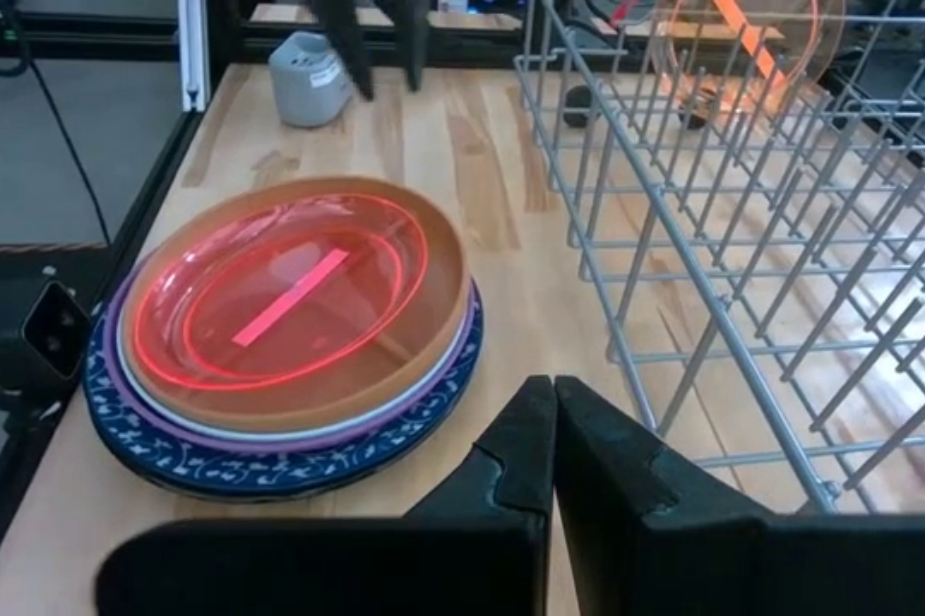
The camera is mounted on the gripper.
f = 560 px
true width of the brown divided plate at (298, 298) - 0.174 m
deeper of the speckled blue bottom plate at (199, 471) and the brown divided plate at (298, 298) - The brown divided plate
